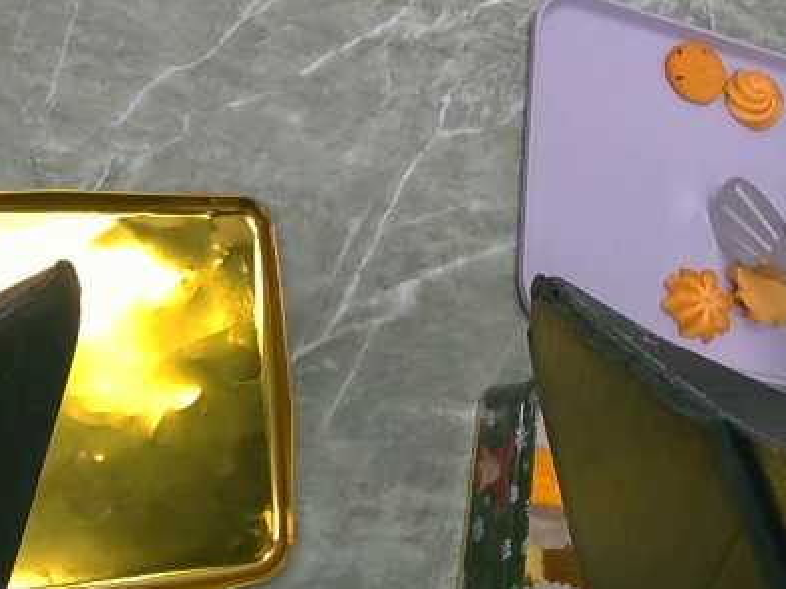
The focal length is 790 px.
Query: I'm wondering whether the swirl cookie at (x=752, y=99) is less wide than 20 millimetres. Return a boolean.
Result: false
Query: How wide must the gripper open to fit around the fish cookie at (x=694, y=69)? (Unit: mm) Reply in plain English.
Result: The true width of the fish cookie at (x=694, y=69) is 41 millimetres.
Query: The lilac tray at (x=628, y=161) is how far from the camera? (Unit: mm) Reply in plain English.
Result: The lilac tray at (x=628, y=161) lies at roughly 472 millimetres from the camera.
